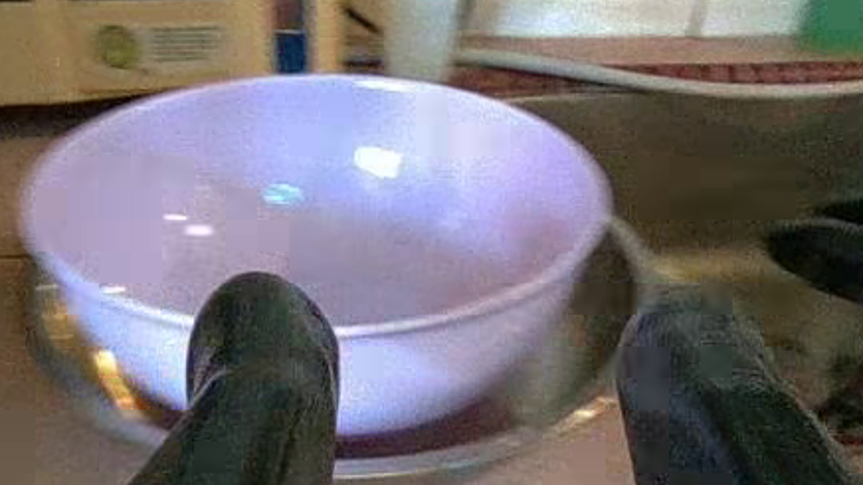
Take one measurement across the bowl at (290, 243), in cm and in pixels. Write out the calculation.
Actual span ≈ 13.1 cm
Opposite edges: (22, 198), (568, 291)
Span in pixels = √((568 - 22)² + (291 - 198)²) = 554 px
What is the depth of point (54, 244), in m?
0.185
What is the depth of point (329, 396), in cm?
9.1
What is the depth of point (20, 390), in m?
0.230
